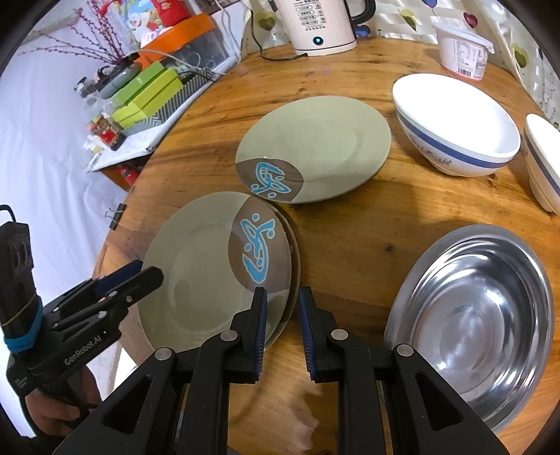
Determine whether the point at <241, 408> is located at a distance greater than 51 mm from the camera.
Yes.

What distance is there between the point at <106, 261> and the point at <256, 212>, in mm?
290 mm.

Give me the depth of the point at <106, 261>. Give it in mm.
265 mm.

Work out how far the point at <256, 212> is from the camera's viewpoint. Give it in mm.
161 mm.

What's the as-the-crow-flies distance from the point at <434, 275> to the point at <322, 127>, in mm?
171 mm.

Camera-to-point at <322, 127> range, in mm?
195 mm.

